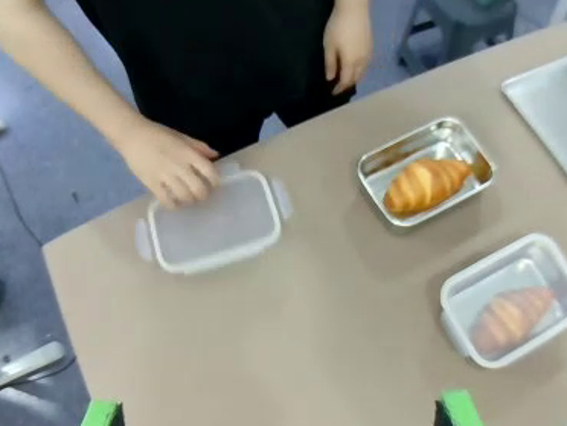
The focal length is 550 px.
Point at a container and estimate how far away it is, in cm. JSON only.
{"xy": [564, 281], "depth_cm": 69.8}
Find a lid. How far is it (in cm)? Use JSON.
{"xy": [215, 222], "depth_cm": 78.9}
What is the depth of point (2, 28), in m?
0.594
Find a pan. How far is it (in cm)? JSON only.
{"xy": [473, 148], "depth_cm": 78.9}
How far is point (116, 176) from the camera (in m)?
1.897
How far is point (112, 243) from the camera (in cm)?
81.5
